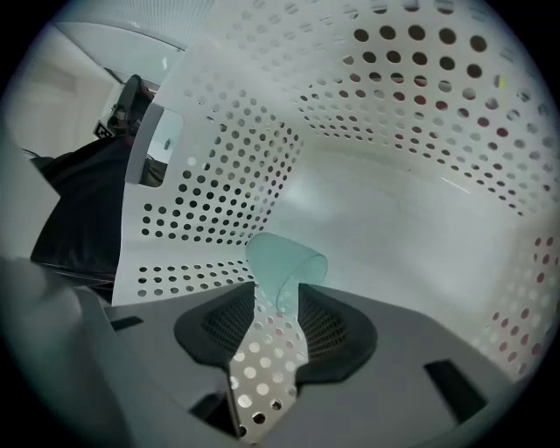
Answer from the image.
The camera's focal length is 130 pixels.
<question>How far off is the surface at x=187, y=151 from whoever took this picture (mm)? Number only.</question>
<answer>108</answer>
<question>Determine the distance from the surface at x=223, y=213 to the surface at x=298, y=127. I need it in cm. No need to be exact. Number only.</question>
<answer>16</answer>
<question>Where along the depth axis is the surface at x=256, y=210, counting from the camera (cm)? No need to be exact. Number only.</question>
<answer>20</answer>
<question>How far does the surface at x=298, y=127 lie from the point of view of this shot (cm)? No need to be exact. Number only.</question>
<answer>17</answer>
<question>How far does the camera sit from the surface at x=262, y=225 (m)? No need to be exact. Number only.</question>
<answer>0.22</answer>
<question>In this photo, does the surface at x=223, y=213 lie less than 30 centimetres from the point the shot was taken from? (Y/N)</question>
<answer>Y</answer>
